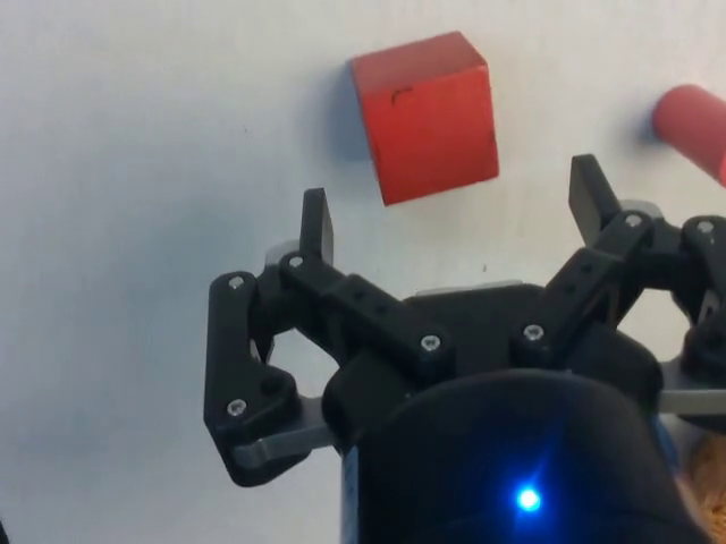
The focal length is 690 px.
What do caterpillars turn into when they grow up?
Caterpillars turn into butterflies or moths.
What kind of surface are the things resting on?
A plain, whitish flat surface
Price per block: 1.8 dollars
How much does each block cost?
1.8 dollars
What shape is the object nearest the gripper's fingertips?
It is shaped like a cube.
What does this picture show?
A black robot gripper with a glowing blue light is open near a red block, with another red object at the right edge and something brownish in the lower right corner.
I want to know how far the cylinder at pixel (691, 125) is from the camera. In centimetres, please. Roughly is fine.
31 centimetres
